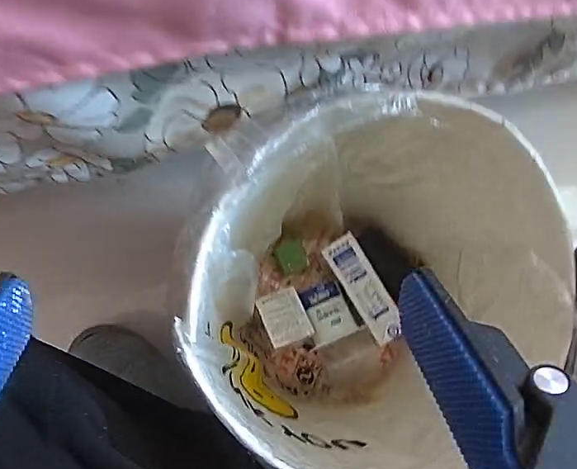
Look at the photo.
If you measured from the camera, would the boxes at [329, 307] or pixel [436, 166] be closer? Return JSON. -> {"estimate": "pixel [436, 166]"}
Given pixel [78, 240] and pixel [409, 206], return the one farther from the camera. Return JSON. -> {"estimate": "pixel [78, 240]"}
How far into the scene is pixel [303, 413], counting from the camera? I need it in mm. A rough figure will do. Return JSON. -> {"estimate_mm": 425}
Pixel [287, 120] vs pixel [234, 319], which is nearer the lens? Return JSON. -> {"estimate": "pixel [287, 120]"}
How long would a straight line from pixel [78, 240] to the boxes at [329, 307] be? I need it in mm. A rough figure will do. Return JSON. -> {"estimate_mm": 299}
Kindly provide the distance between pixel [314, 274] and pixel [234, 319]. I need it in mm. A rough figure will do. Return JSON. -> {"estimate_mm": 126}
